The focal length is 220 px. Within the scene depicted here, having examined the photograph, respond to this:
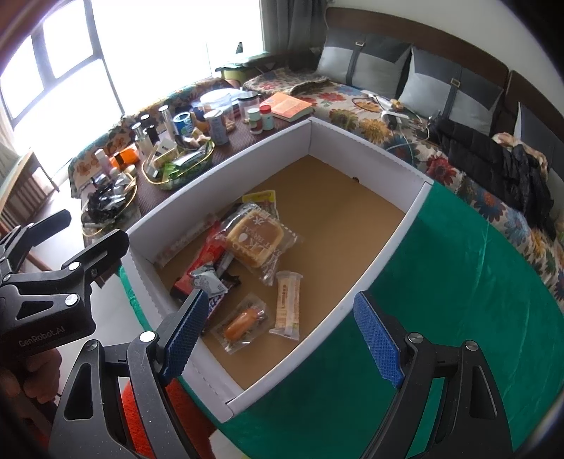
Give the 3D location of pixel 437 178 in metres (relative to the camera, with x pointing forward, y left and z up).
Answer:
(0.667, -0.628, 0.218)

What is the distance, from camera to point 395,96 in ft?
3.109

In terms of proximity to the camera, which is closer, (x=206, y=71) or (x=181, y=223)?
(x=181, y=223)

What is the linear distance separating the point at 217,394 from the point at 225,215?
321mm

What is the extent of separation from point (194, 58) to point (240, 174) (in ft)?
9.615

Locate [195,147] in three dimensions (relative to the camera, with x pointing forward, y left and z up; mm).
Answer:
(610, 263, 273)

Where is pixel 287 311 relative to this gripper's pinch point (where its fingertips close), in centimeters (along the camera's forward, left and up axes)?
(17.3, -1.2, -7.6)

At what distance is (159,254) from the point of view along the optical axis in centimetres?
36.7

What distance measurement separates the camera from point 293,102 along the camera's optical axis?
32.03 inches

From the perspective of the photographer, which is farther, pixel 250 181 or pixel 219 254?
pixel 250 181

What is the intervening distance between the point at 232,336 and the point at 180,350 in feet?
0.766

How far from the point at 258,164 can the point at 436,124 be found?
0.855m

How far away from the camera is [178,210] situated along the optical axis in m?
0.352

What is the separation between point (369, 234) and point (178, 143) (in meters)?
0.626

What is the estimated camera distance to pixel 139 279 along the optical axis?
0.251m

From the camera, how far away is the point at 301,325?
30.1 centimetres

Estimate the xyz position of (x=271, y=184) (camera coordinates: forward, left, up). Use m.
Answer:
(0.470, 0.016, 0.109)

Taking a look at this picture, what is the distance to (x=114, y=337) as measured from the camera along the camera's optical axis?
0.832m

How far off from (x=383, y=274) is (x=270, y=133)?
0.628m

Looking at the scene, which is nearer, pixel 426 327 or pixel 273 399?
pixel 273 399

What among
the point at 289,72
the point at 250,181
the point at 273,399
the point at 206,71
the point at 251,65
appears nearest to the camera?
the point at 273,399

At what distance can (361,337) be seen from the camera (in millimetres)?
283

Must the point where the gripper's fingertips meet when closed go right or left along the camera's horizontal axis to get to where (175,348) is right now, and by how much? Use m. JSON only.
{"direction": "left", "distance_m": 0.043}

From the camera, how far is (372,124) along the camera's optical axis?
77.6 cm

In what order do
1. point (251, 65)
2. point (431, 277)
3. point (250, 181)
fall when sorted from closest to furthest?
point (431, 277) → point (250, 181) → point (251, 65)

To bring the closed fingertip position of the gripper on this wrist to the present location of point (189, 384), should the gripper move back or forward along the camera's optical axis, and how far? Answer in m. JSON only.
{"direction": "forward", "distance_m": 0.048}

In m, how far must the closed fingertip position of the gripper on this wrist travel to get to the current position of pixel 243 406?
0.144
